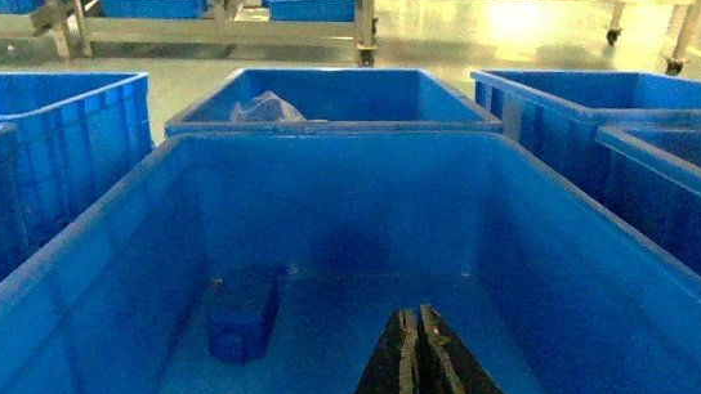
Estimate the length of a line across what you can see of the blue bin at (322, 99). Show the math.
Physical size ≈ 34.1 cm
Endpoints: (198, 101), (466, 98)
Size in pixels = √((466 - 198)² + (101 - 98)²) = 268 px
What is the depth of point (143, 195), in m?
0.371
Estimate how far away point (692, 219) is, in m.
0.401
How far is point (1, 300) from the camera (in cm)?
21.6
